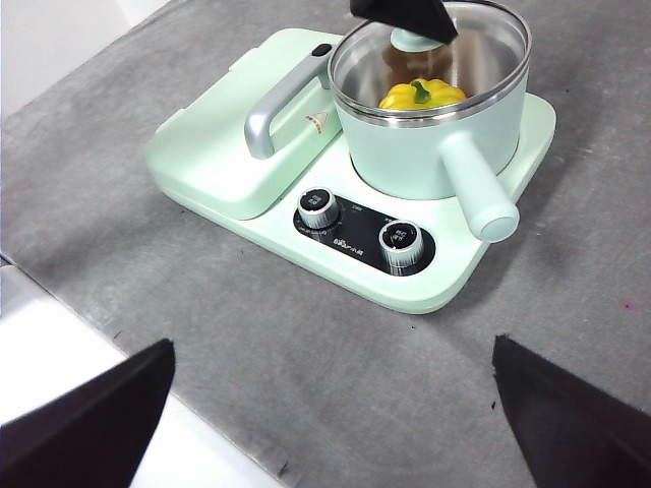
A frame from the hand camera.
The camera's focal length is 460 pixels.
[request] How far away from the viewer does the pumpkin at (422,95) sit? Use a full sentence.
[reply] Relative to the camera, the pumpkin at (422,95) sits at a depth of 385 mm.
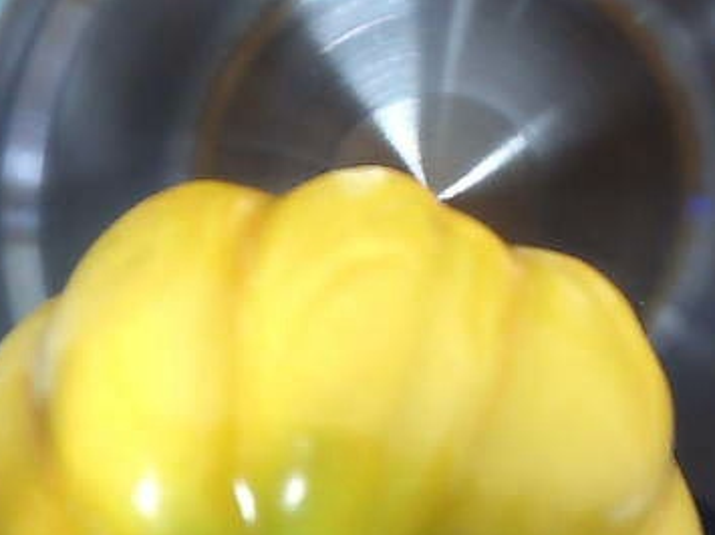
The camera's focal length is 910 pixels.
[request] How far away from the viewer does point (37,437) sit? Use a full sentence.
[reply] Relative to the camera, point (37,437) sits at a depth of 74 mm.
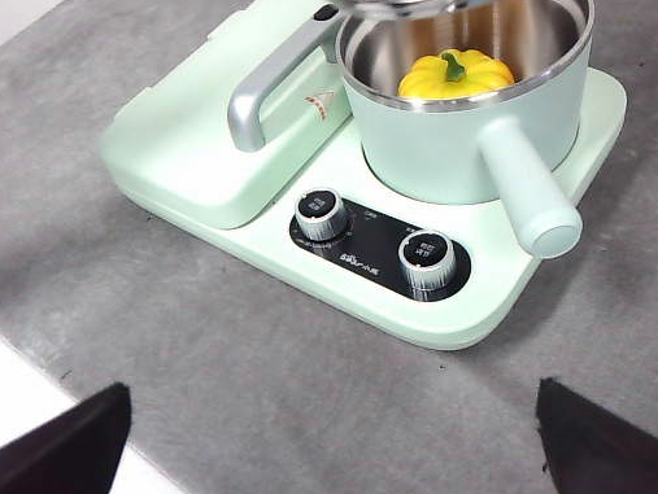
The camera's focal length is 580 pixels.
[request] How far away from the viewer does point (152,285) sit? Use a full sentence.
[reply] Relative to the camera, point (152,285) sits at a depth of 487 mm.
